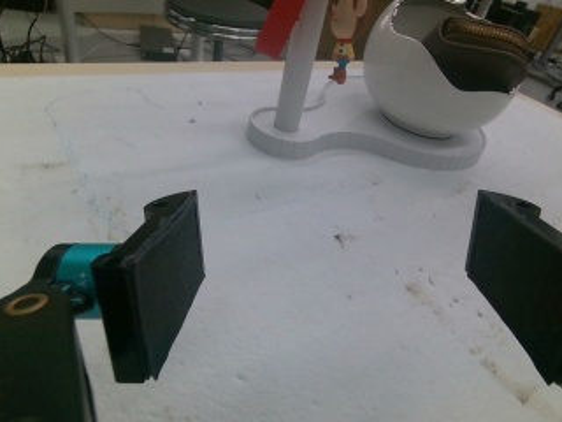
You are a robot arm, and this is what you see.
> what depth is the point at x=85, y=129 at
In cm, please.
Approx. 27.1 cm.
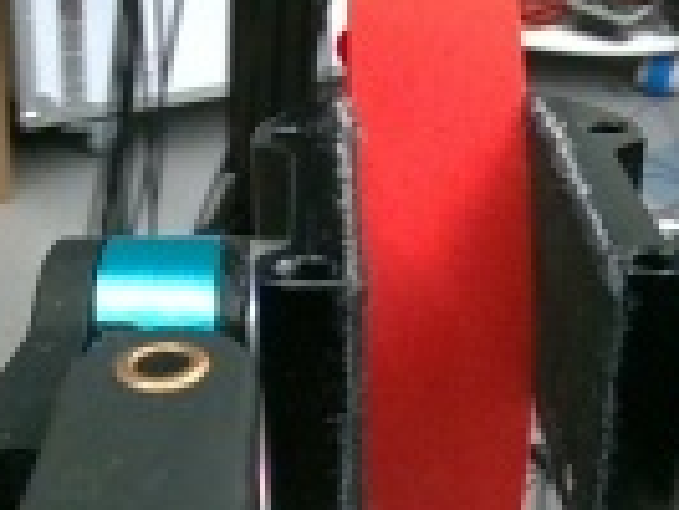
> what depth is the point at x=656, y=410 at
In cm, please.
Approx. 8.7 cm.
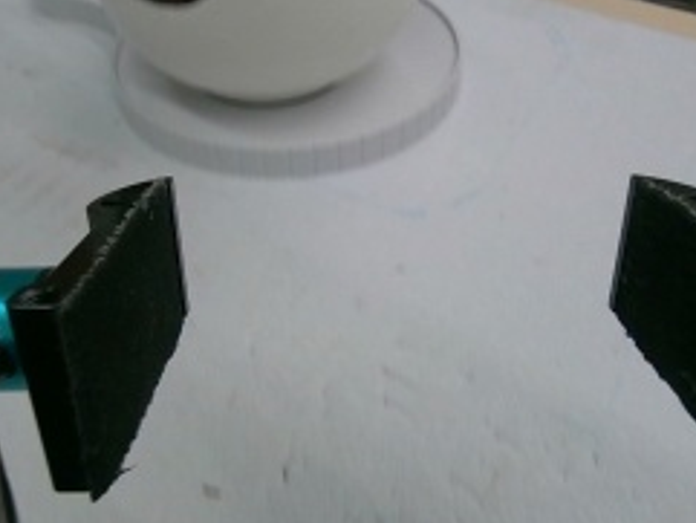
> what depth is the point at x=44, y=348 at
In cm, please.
Approx. 7.2 cm.
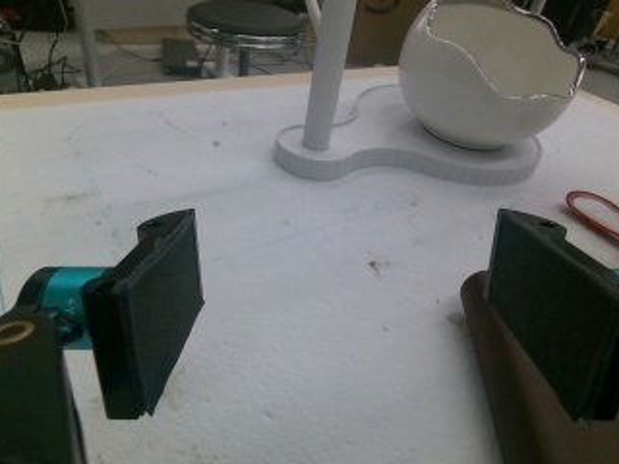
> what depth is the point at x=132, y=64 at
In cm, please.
Approx. 204.6 cm.
